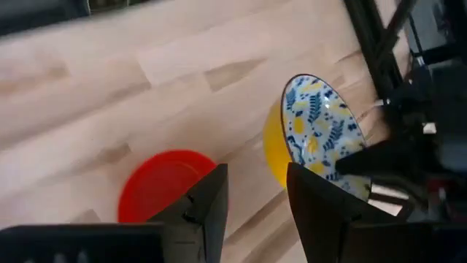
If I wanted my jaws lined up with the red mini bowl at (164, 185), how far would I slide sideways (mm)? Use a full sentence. To line the gripper up with the red mini bowl at (164, 185), it needs to move 100mm to the left.
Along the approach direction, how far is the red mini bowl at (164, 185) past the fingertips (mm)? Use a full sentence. The fingertips would draw even with the red mini bowl at (164, 185) after a forward move of 149mm.
